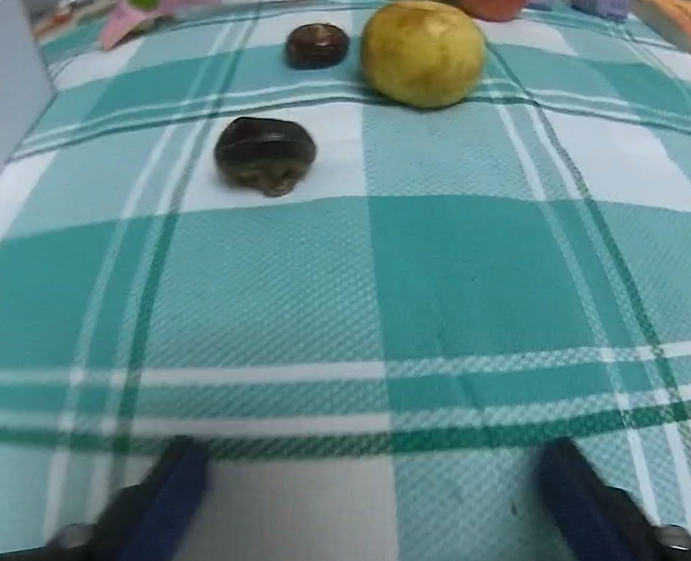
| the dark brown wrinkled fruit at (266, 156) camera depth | 0.165 m |
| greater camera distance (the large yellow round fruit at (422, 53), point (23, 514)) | the large yellow round fruit at (422, 53) |
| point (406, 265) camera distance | 0.153 m |
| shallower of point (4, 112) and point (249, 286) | point (249, 286) |
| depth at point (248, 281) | 0.153 m |
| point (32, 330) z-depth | 0.144 m |
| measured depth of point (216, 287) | 0.152 m |
